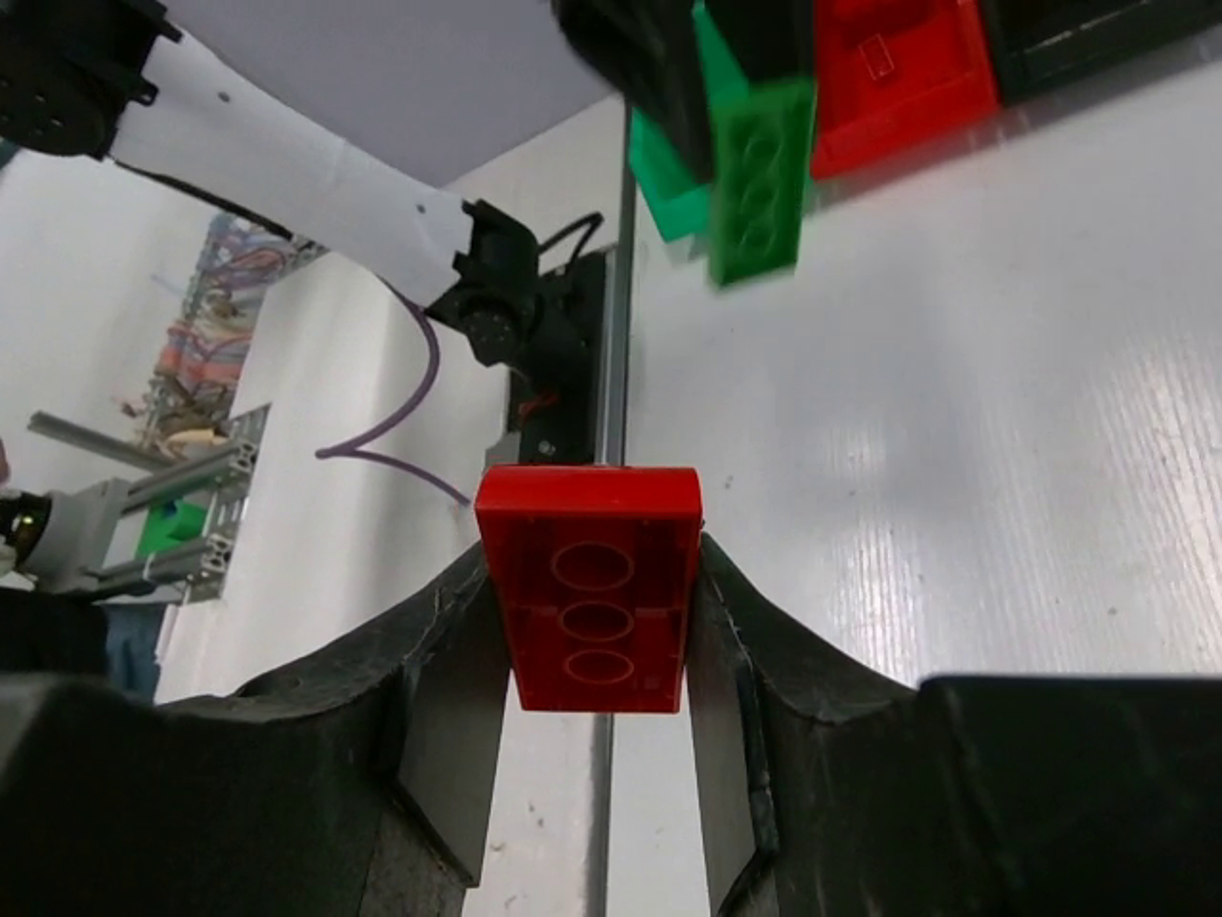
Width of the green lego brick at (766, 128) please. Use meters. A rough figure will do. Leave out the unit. 0.03
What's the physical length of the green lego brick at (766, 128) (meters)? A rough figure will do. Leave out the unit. 0.06
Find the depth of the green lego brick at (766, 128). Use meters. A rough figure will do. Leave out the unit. 0.22
